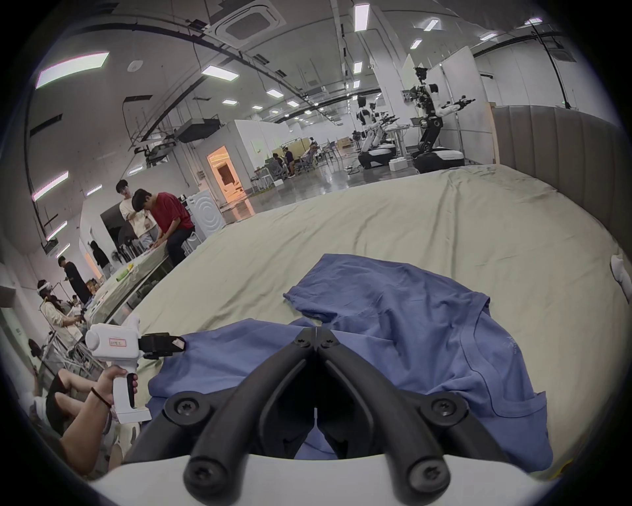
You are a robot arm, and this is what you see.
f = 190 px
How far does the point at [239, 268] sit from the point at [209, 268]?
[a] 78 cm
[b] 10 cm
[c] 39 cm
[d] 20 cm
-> d
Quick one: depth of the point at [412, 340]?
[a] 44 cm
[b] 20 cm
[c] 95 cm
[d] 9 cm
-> b
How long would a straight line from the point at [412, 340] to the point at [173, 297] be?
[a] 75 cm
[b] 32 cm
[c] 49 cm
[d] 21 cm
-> a
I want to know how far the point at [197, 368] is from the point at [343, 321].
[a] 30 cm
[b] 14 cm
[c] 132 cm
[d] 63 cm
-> a
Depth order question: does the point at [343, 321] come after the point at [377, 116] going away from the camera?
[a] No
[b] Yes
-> a
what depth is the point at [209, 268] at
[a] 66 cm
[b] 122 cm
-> a
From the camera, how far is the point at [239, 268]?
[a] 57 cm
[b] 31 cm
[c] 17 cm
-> a
